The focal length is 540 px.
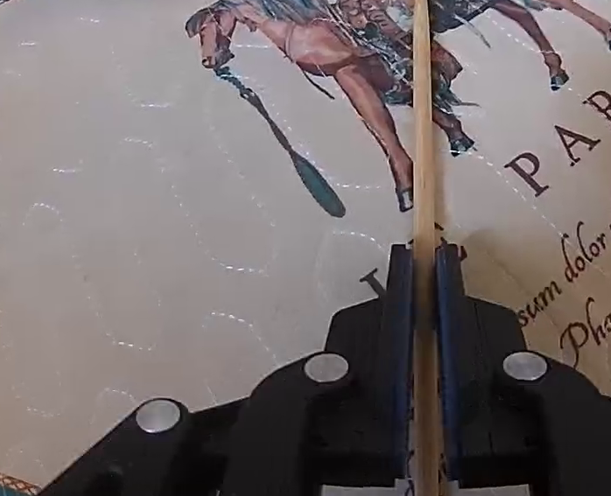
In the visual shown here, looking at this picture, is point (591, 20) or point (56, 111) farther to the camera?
point (56, 111)

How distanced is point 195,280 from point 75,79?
9.3 cm

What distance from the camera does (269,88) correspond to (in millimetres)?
159

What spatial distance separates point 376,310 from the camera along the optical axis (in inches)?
3.98

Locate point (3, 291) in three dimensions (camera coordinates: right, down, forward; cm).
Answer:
(-9.7, 1.9, 15.3)

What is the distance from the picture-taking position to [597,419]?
66 mm

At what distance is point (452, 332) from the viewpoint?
0.090 metres

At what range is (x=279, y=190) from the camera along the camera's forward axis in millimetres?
147

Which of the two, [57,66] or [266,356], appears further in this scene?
[57,66]

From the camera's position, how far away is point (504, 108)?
0.142 m

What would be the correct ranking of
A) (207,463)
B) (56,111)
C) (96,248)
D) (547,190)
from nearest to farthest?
(207,463)
(547,190)
(96,248)
(56,111)

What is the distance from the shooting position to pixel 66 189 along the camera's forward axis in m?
0.161

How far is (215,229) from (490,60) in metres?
0.095

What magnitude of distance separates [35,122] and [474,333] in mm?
162

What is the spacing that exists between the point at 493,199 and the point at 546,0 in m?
0.077

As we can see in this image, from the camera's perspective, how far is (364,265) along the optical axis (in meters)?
0.135

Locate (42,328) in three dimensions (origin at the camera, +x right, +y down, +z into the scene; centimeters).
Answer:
(-7.9, 2.7, 14.6)

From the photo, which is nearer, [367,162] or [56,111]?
[367,162]

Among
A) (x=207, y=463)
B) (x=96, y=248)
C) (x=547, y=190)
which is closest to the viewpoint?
(x=207, y=463)

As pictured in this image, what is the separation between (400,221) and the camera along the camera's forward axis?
0.448ft

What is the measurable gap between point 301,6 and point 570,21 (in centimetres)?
9.1

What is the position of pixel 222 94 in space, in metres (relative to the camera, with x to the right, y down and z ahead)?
(-0.027, -0.046, 0.162)
